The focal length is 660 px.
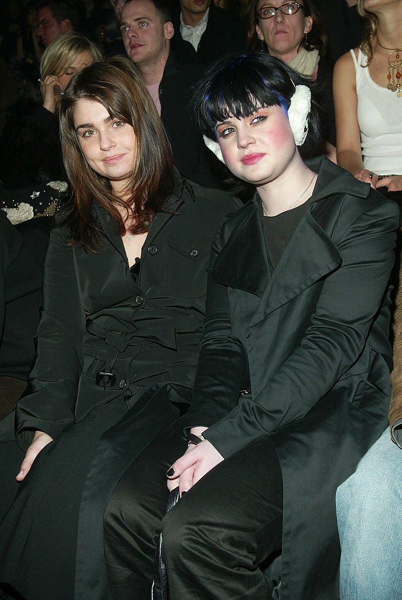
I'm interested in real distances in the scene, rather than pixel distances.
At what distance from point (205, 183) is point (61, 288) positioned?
1282 mm

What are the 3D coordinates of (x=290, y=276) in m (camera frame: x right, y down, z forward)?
(0.24, -0.06, 1.78)

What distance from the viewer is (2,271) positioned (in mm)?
2252

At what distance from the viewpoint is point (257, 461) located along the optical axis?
5.25ft

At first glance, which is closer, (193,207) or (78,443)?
(78,443)

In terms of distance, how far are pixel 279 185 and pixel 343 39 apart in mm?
1943

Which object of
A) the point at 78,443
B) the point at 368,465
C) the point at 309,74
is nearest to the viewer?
the point at 368,465

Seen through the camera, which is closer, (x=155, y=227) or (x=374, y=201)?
(x=374, y=201)

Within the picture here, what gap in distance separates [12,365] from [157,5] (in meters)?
2.31

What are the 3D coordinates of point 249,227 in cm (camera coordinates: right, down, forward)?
(15, -22, 197)

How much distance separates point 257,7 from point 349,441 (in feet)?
7.92

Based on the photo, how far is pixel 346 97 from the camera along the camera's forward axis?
285cm

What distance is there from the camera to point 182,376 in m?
2.01

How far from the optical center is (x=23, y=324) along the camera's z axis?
7.84 ft

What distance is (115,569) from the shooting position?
1628 millimetres

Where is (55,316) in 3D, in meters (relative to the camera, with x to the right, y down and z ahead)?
(-0.48, 0.05, 2.16)

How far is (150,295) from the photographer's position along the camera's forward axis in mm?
2098

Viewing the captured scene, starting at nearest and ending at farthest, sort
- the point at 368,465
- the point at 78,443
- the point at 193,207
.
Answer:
the point at 368,465
the point at 78,443
the point at 193,207

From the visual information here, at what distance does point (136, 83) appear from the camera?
7.13 ft

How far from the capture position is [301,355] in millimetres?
1685

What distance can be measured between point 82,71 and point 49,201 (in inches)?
27.0

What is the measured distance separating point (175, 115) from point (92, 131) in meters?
1.31

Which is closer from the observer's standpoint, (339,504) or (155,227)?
(339,504)
